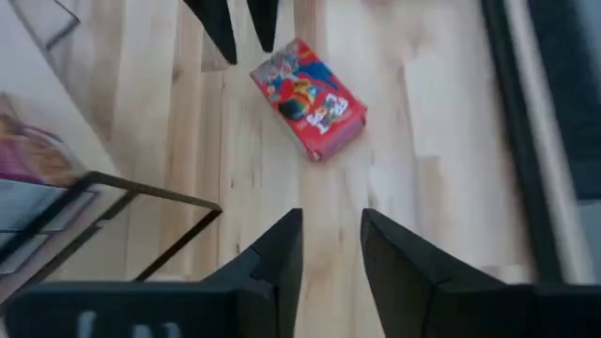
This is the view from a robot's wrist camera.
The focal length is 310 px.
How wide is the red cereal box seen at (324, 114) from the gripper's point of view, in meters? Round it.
approximately 0.07 meters

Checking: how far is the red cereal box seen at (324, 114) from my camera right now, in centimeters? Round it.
approximately 31 centimeters

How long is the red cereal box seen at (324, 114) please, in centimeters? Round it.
approximately 13 centimeters

